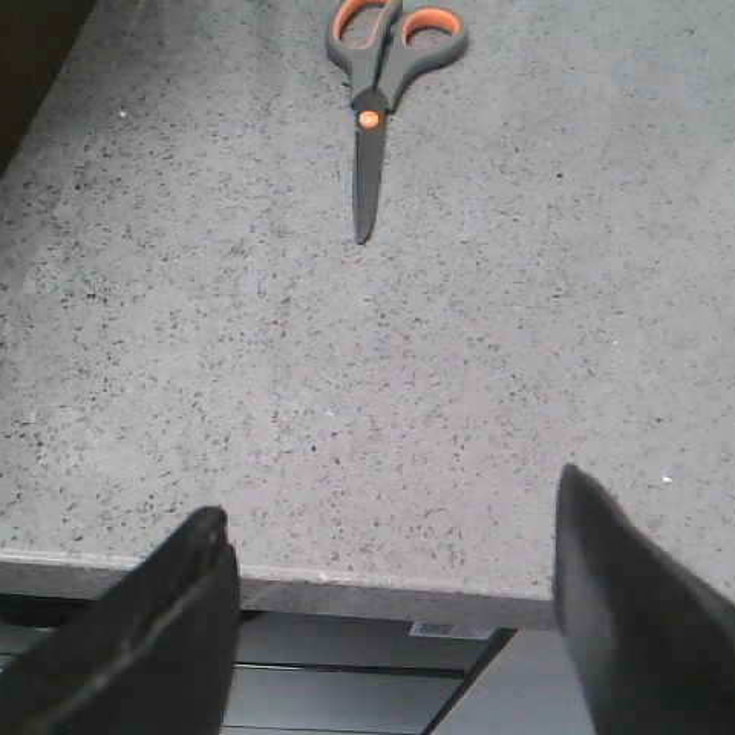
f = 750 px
Before approaching the scissors at (382, 68), the arm must first move 0 in to the left and 3 in up.
Only counting the approach direction, the scissors at (382, 68) is forward of the fingertip plane by 14 in.
